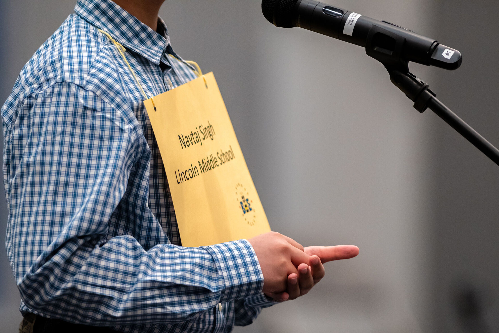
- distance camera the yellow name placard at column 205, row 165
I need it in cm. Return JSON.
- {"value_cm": 80.2}
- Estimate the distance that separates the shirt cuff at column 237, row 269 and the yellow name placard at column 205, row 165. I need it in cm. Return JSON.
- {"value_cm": 19.5}
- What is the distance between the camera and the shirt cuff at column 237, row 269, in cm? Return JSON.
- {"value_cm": 67.4}
